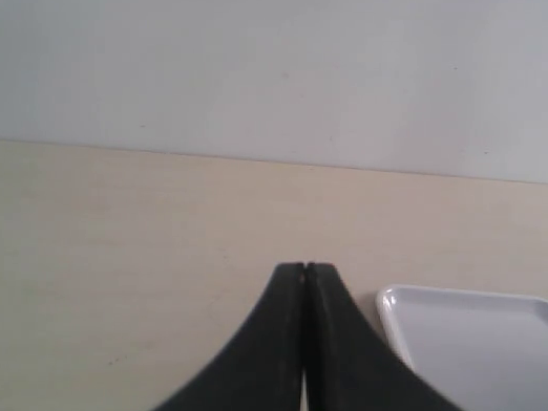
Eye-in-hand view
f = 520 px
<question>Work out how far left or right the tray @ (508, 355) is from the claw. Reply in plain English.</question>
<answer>169 mm to the right or so.</answer>
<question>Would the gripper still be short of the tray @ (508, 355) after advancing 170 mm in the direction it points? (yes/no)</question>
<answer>yes</answer>
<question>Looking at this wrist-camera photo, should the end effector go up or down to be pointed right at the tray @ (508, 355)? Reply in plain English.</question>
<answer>Shift down.</answer>
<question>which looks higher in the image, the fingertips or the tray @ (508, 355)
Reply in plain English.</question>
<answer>The fingertips are higher in the image.</answer>
